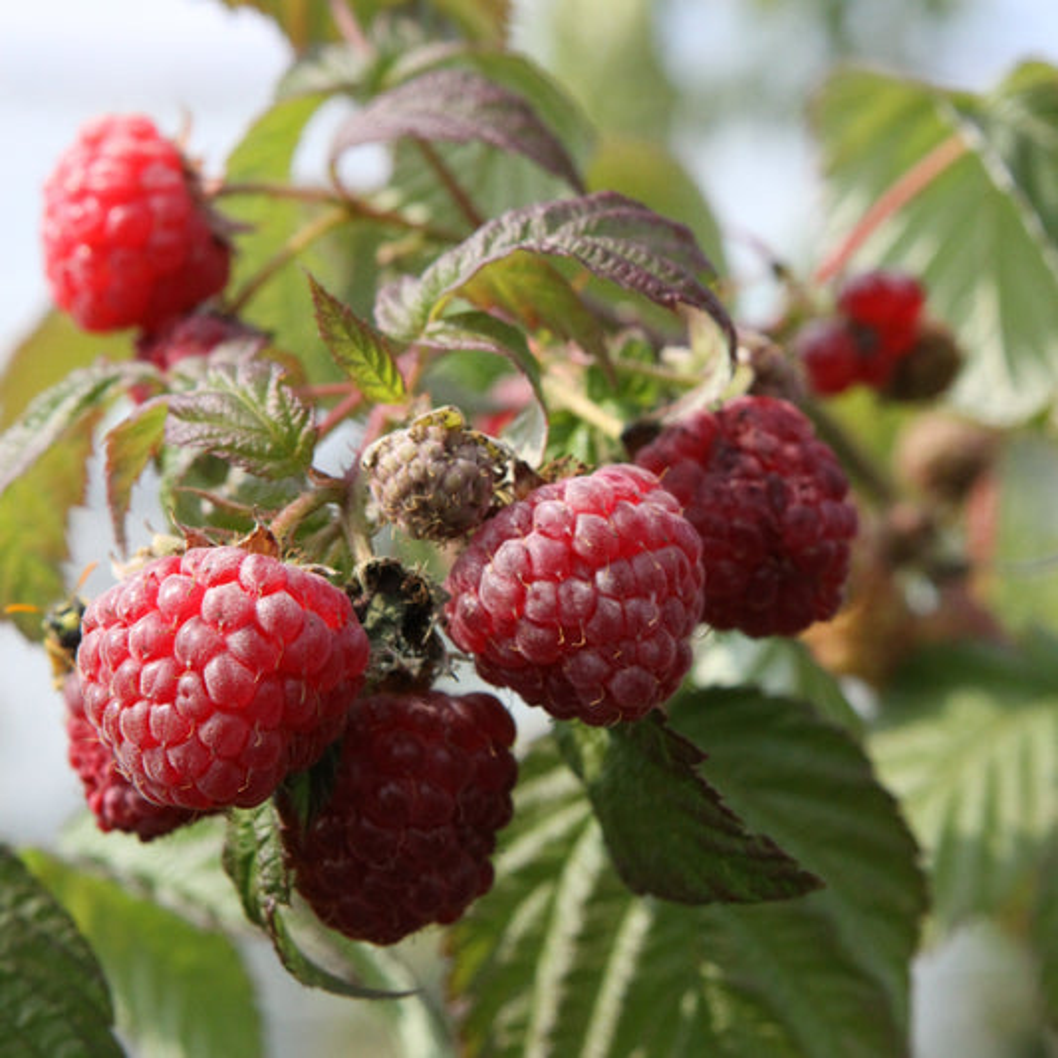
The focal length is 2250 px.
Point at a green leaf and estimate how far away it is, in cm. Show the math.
Location: (574, 237)
Edge pixels: (380, 292), (693, 241)
Apparent span = √((693 - 380)² + (292 - 241)²) = 317 px
Real span ≈ 2.4 cm
Depth = focal length × real span / apparent span = 2250 × 2.4 / 317 = 17.0 cm
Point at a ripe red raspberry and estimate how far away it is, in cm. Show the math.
Location: (219, 673)
Edge pixels: (86, 707), (366, 638)
Apparent span = √((366 - 86)² + (707 - 638)²) = 288 px
Real span ≈ 2.0 cm
Depth = focal length × real span / apparent span = 2250 × 2.0 / 288 = 15.6 cm
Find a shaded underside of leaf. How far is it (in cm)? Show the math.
Location: (818, 820)
Edge pixels: (723, 689), (906, 1023)
Apparent span = √((906 - 723)² + (1023 - 689)²) = 381 px
Real span ≈ 3.7 cm
Depth = focal length × real span / apparent span = 2250 × 3.7 / 381 = 21.9 cm
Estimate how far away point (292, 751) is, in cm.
15.9
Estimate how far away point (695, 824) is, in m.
0.170
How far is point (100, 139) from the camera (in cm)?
21.8
